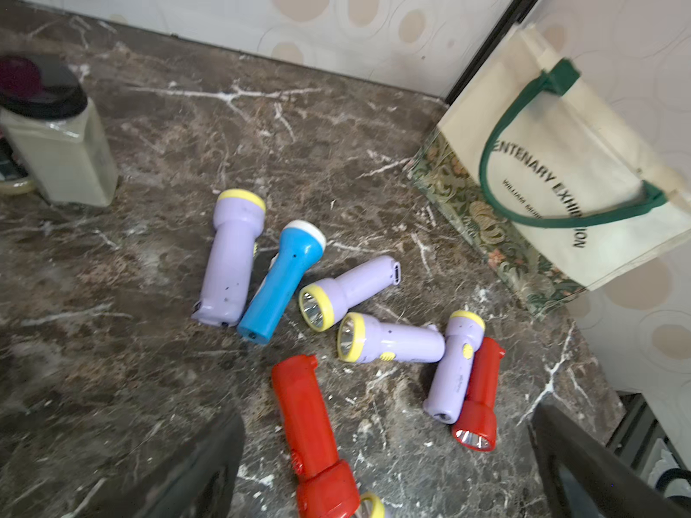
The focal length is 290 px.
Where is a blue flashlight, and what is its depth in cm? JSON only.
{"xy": [302, 240], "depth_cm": 29.5}
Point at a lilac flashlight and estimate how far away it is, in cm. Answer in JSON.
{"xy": [467, 326], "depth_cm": 35.4}
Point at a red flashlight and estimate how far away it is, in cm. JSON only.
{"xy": [475, 427], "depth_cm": 30.1}
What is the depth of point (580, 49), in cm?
54.4
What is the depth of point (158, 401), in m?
0.224
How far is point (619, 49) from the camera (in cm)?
50.1
